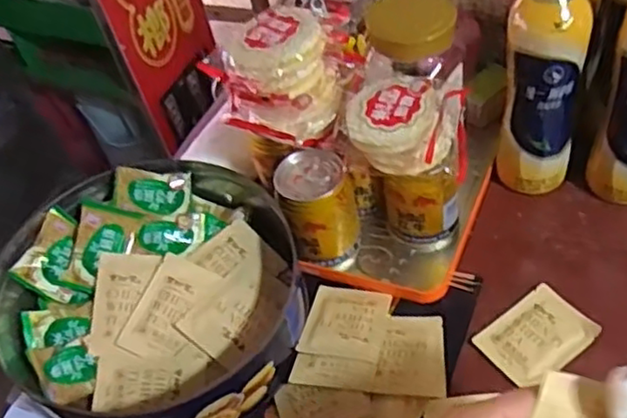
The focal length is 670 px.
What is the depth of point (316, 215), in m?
0.53
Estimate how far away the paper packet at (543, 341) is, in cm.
51.1
